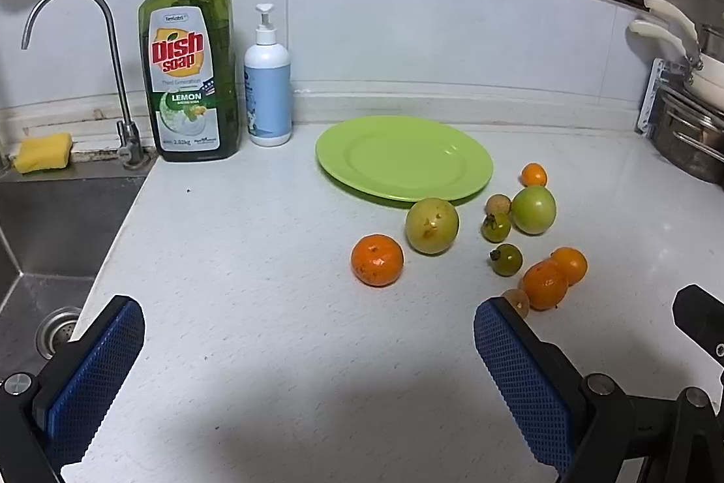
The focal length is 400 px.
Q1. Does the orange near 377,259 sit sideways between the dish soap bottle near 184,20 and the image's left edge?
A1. no

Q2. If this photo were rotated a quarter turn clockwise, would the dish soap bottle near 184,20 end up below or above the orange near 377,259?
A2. above

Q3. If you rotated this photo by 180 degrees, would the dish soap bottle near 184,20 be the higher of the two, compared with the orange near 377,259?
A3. no

